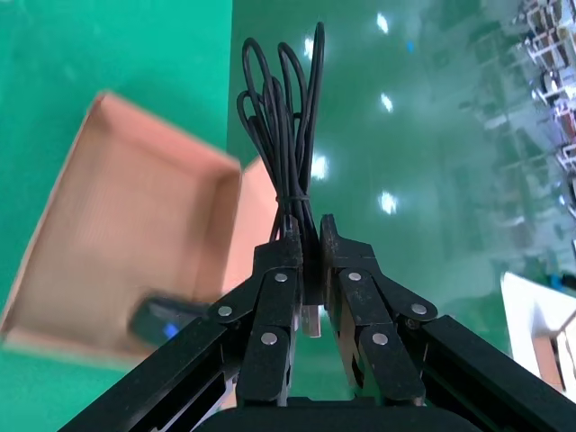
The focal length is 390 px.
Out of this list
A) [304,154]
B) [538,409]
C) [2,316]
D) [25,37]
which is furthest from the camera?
[25,37]

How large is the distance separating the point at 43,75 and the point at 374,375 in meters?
0.429

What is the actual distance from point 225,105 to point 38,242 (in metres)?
0.287

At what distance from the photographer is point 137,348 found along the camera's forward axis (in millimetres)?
371

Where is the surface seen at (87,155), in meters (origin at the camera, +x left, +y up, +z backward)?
(0.198, 0.060, -0.385)

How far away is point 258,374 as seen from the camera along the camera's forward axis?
0.259 feet

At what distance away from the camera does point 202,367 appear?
0.287 ft

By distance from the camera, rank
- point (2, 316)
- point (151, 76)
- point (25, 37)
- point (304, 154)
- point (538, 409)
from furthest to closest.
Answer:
point (151, 76), point (25, 37), point (2, 316), point (304, 154), point (538, 409)

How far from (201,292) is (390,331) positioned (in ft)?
1.174

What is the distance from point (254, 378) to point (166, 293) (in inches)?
13.79

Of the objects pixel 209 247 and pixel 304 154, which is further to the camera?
pixel 209 247

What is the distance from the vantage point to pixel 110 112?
0.389 m

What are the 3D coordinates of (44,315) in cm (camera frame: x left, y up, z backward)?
(20.7, -8.5, -32.7)

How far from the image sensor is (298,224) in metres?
0.152

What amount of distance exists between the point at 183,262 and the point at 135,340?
9.3cm

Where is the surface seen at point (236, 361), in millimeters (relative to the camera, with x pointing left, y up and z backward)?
(13, -37, -99)

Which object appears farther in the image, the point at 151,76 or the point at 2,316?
the point at 151,76

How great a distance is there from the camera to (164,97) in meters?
0.464

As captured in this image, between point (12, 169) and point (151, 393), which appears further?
point (12, 169)

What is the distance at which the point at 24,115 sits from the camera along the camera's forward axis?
0.359m

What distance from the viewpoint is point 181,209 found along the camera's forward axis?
441 millimetres

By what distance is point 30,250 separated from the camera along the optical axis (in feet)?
1.085

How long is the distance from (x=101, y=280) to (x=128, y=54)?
25.9cm
